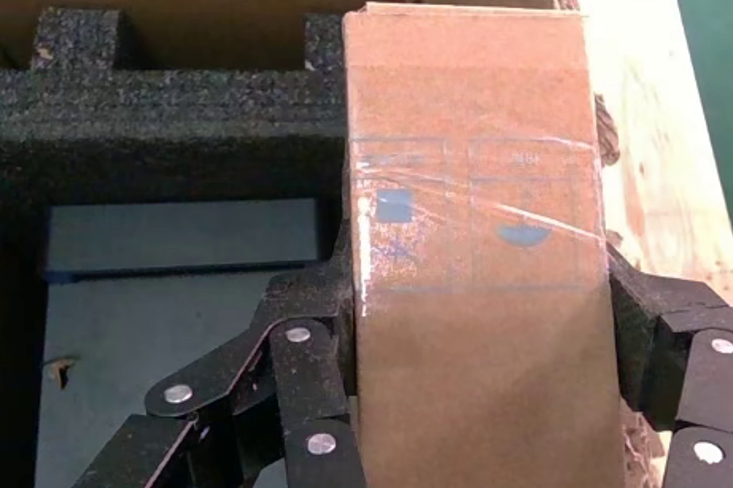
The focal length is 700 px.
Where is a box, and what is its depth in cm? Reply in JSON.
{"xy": [477, 328], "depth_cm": 13.7}
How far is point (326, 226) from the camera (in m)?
0.413
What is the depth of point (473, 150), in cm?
14.3
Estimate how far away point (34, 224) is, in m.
0.407
